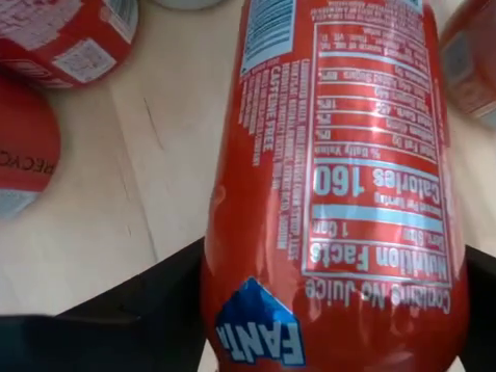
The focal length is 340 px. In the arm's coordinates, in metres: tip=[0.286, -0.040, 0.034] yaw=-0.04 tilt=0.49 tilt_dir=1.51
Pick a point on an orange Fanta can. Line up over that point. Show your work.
Orange Fanta can: at (335, 176)
Spot straight below the gripper: (326, 243)
Gap right in the picture ≈ -0.003 m
Gap up in the picture ≈ 0.015 m
Picture right, in the arm's axes = (cos(yaw), sin(yaw)) = (cos(-0.04), sin(-0.04)) = (0.999, -0.040)
Picture up, in the arm's axes = (-sin(yaw), cos(yaw)) = (0.040, 0.999)
Move = gap right × picture right + gap up × picture up = -0.003 × (0.999, -0.040) + 0.015 × (0.040, 0.999) = (-0.002, 0.015) m
Target = tip + move = (0.286, -0.040) + (-0.002, 0.015) = (0.284, -0.025) m
Length of the move = √((-0.002)² + 0.015²) = 0.015 m
Lined up before the move (within 0.02 m)? 0.015 < 0.02, so yes
